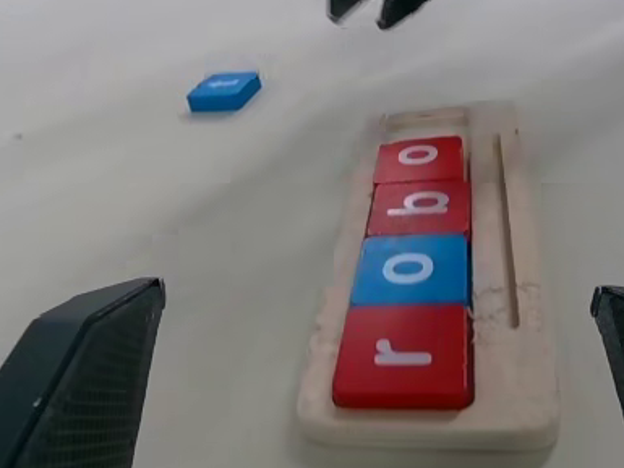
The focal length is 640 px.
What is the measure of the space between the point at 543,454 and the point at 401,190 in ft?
0.331

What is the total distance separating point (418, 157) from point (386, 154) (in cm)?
1.3

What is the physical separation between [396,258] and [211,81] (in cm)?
20.5

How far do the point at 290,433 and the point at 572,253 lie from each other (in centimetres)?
9.9

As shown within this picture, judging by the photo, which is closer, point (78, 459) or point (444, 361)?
point (78, 459)

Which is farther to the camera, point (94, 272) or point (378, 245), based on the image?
point (94, 272)

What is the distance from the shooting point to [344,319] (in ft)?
0.549

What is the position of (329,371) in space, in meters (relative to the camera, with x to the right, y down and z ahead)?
(0.004, 0.034, 0.154)

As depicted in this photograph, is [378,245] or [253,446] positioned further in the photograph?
[378,245]

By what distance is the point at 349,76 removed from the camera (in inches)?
13.02

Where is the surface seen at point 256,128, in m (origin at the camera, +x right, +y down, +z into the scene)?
(-0.026, -0.049, 0.302)

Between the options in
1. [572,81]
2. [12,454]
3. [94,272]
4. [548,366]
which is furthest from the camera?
[572,81]

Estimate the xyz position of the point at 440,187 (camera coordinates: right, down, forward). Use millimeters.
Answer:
(42, -15, 208)

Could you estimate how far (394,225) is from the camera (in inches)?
7.61

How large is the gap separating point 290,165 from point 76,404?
7.98 inches

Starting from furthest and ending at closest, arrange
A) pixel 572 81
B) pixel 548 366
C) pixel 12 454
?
1. pixel 572 81
2. pixel 548 366
3. pixel 12 454

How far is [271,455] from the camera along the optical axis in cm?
14.9

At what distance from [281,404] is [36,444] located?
105 millimetres

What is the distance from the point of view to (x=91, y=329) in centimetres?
7.5

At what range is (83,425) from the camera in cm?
6.9

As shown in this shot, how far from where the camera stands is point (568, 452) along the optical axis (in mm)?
133

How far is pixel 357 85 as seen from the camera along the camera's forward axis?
32.0cm

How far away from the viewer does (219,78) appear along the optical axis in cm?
34.7
